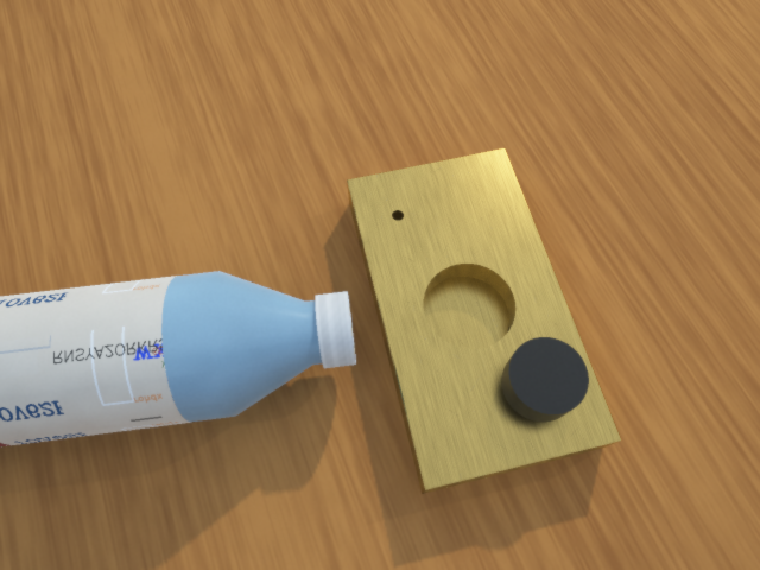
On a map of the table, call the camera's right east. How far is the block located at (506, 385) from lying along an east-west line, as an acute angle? 77°.
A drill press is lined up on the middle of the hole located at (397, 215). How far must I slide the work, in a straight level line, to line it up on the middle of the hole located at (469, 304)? 5.4cm.
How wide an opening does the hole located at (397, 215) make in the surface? 0.6cm.
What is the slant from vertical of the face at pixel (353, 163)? 90°.
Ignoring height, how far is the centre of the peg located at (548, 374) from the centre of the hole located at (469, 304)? 4.3cm.
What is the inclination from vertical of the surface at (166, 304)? 75°.
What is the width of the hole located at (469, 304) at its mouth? 4.0cm.
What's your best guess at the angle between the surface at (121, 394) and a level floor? 48°.
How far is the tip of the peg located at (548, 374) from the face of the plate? 1.5cm.
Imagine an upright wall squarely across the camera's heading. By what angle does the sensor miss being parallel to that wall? 66°.
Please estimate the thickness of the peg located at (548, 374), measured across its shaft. 3.0cm.
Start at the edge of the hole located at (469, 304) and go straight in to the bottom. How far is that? 1.4cm.
